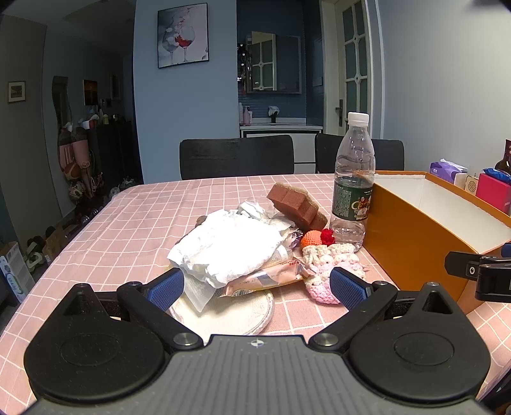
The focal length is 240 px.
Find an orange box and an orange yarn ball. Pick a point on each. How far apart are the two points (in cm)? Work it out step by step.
Orange box: pixel (421, 218), depth: about 24.5 cm
Orange yarn ball: pixel (313, 237), depth: about 36.2 cm
Offset in the image plane: about 12.0 cm
Depth offset = 36.2 - 24.5 = 11.7 cm
Total distance = sqrt(offset in the image plane^2 + depth offset^2) = sqrt(12.0^2 + 11.7^2) = 16.8 cm
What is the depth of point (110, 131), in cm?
271.9
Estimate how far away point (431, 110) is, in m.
0.80
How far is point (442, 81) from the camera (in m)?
0.68
